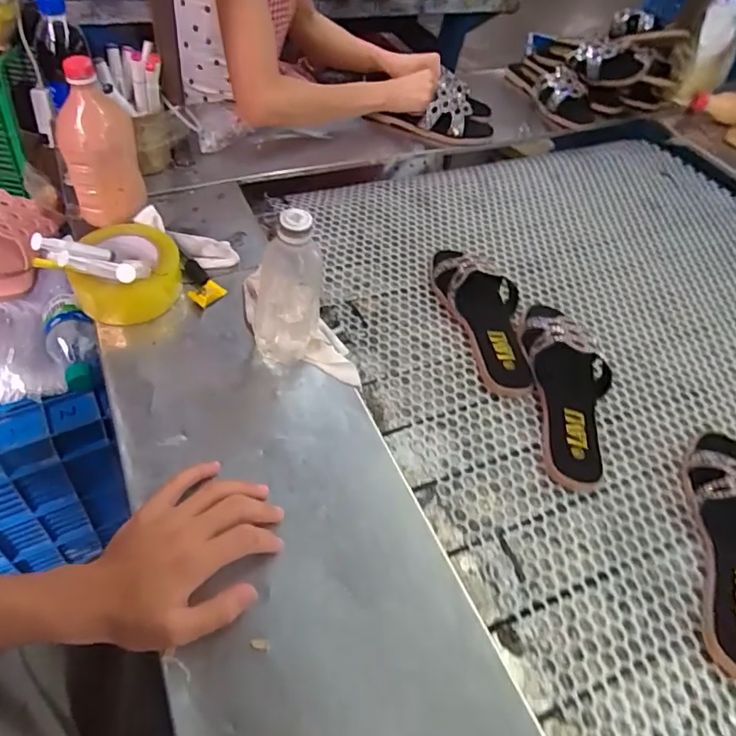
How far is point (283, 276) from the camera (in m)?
0.505
